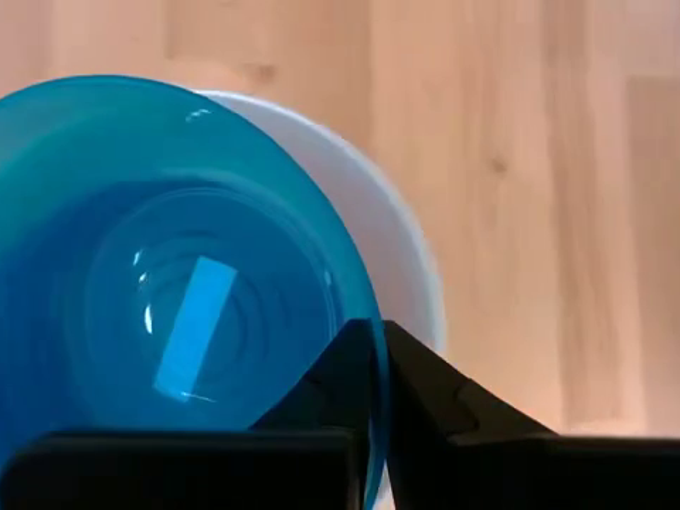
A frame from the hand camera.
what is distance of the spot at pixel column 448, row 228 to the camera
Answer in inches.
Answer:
8.8 inches
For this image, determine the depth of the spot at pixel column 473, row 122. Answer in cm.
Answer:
23.1 centimeters
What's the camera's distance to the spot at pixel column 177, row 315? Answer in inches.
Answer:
5.3 inches
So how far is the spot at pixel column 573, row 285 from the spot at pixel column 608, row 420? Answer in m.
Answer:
0.071 meters
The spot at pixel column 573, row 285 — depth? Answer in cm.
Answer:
23.6 centimeters
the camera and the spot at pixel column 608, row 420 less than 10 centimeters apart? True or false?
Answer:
False
